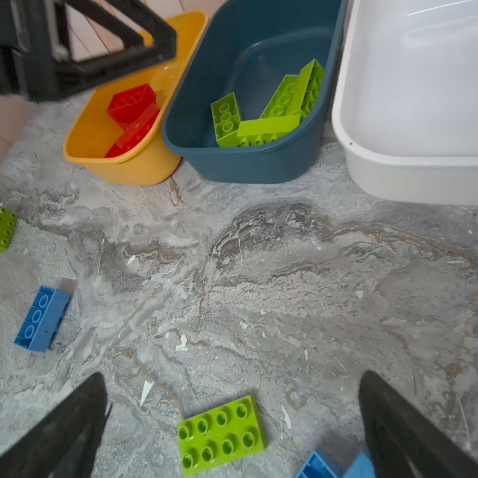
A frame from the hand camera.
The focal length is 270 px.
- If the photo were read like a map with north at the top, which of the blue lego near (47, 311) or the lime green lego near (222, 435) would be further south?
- The lime green lego
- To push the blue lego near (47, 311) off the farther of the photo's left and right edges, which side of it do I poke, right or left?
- Left
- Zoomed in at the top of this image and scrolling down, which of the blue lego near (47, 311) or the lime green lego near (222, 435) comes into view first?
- The blue lego
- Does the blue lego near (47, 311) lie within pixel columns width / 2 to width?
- No
